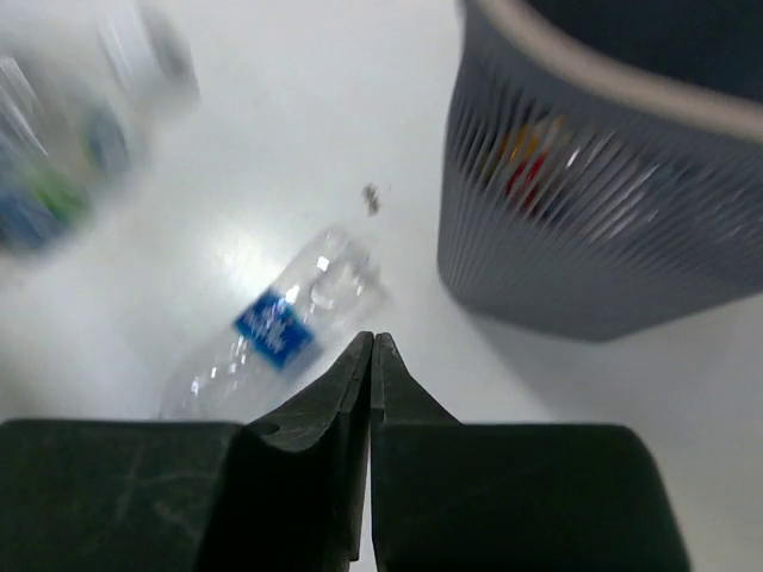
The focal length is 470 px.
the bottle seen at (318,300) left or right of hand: left
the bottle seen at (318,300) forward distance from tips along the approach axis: 18.2 centimetres
